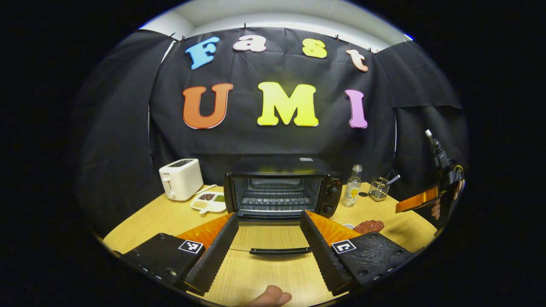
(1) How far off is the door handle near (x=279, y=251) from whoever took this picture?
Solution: ~227 mm
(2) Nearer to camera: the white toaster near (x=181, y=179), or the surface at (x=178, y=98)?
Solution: The white toaster near (x=181, y=179)
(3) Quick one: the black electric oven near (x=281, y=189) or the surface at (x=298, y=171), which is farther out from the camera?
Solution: The black electric oven near (x=281, y=189)
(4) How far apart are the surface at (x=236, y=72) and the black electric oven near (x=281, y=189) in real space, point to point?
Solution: ~737 mm
